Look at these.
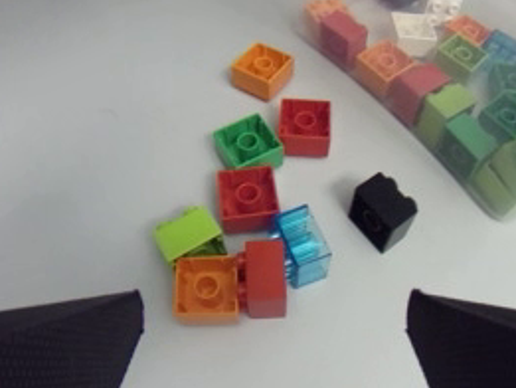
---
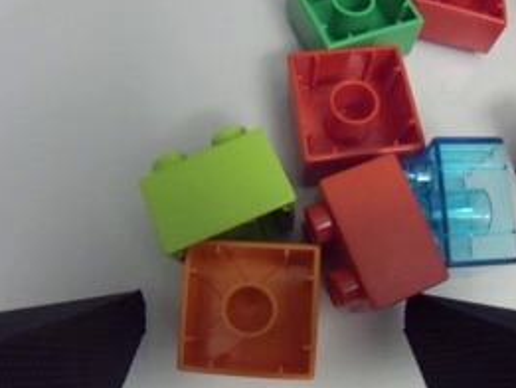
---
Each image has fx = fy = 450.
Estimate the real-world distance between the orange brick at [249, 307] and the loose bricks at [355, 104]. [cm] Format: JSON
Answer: {"value_cm": 6.1}
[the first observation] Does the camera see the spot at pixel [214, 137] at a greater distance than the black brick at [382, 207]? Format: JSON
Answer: {"value": true}
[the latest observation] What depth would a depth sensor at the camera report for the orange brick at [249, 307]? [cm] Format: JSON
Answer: {"value_cm": 10.3}
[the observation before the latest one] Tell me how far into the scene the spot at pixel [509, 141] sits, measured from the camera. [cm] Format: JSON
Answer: {"value_cm": 21.0}
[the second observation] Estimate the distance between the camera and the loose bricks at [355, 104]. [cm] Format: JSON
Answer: {"value_cm": 12.0}
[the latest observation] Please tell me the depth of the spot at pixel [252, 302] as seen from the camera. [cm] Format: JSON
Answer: {"value_cm": 10.3}
